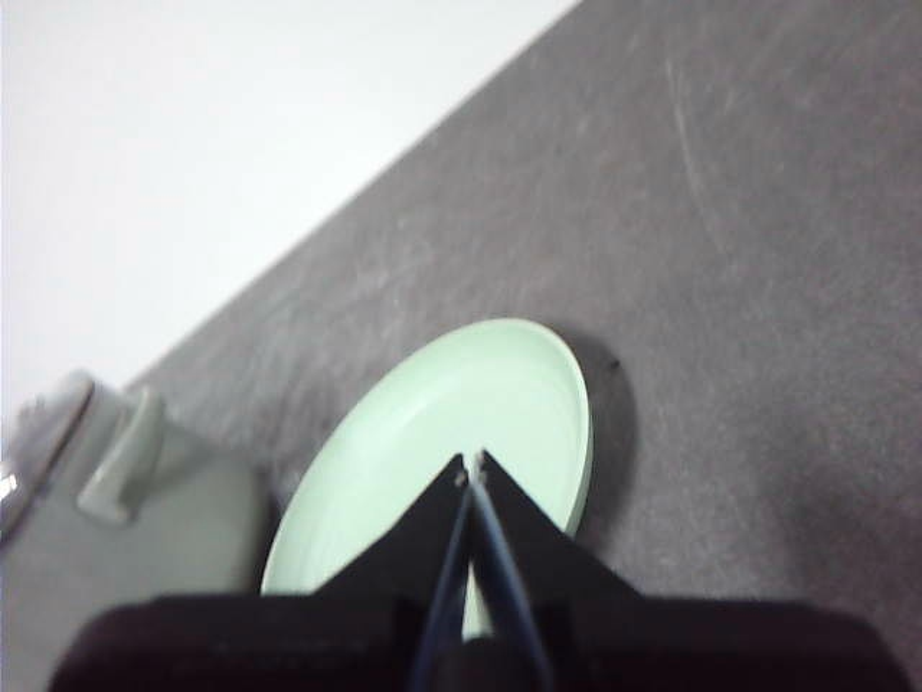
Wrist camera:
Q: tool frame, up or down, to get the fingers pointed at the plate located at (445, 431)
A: down
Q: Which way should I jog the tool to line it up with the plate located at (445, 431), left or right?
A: left
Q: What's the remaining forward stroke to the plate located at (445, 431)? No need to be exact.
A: 20 centimeters
